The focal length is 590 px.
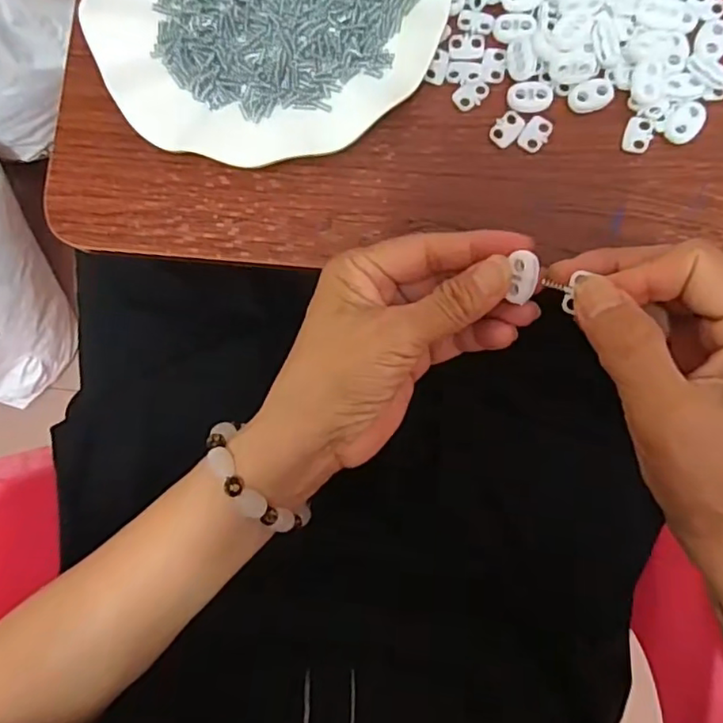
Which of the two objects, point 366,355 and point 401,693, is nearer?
point 366,355

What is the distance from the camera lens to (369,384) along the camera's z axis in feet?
0.779

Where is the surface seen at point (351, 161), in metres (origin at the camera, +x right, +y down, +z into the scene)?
(-0.006, -0.107, 0.307)

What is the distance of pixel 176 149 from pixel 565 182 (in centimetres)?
19.9

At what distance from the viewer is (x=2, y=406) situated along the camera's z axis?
84.2 cm

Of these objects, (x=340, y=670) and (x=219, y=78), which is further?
(x=340, y=670)

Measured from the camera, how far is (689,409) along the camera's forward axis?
0.682ft

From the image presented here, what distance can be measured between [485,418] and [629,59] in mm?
240

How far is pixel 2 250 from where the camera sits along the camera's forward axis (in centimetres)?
67.7

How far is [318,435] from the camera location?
9.54 inches

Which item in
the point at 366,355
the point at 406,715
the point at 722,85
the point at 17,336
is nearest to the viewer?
the point at 366,355

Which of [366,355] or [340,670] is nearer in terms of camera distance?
[366,355]

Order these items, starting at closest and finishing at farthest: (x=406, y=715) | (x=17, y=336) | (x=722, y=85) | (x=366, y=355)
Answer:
(x=366, y=355), (x=722, y=85), (x=406, y=715), (x=17, y=336)

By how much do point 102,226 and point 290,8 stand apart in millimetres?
154

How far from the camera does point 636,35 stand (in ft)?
0.943

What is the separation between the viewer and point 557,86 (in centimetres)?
29.5

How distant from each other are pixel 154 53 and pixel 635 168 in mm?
257

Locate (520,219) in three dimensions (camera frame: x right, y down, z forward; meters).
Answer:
(0.082, -0.074, 0.301)

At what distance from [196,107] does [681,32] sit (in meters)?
0.250

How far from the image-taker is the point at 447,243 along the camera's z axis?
0.255 meters

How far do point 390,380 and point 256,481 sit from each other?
7.0cm

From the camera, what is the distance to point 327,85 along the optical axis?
0.295 metres

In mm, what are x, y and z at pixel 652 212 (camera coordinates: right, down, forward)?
(148, -77, 297)
